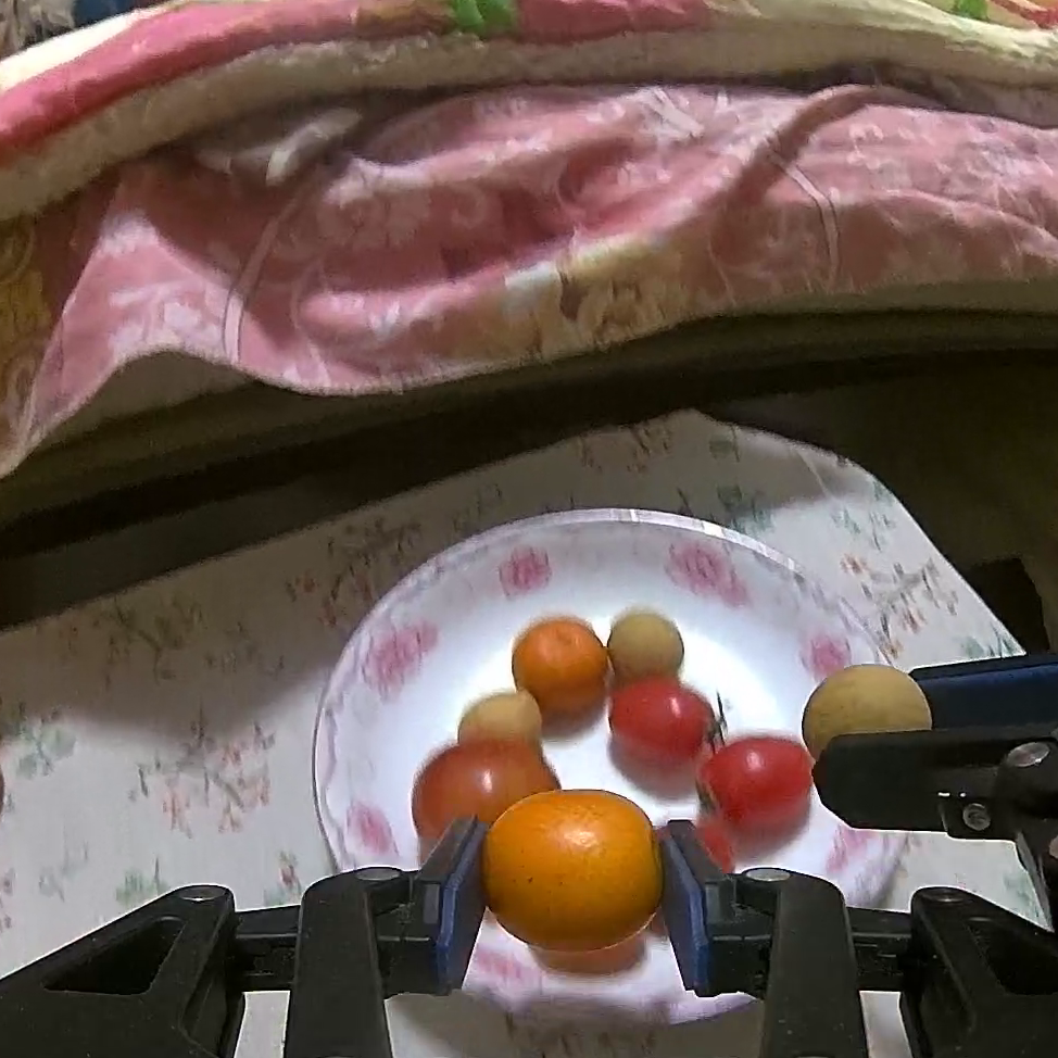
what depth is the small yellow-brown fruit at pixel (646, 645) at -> 0.26 meters.
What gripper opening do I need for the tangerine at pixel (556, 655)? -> 0.03 meters.
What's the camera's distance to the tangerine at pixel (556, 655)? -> 0.25 meters.
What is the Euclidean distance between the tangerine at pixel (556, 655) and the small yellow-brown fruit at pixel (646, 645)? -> 0.03 meters.
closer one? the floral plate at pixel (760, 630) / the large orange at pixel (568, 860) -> The large orange.
